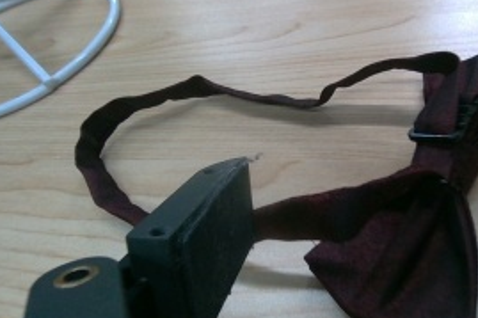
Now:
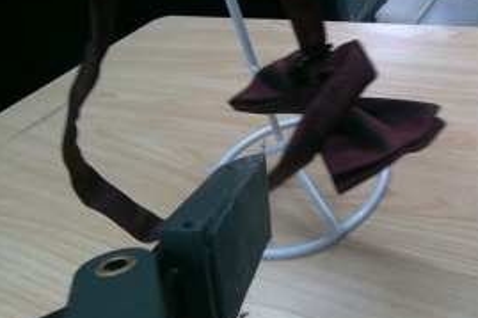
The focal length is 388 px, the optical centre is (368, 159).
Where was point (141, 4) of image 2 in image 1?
out of view
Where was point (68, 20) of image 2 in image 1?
out of view
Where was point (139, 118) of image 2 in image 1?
out of view
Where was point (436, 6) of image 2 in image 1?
out of view
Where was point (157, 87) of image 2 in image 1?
out of view
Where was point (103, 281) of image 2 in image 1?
on the gripper
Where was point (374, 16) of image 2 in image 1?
out of view
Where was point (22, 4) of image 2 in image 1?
out of view
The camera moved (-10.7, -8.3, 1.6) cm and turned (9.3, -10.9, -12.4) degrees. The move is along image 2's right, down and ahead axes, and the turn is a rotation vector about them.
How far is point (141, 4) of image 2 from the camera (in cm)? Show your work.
Match in image 1: out of view, so can't triangulate
Depth ≈ 100.6 cm
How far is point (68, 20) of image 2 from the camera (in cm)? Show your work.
Match in image 1: out of view, so can't triangulate
Depth ≈ 85.9 cm
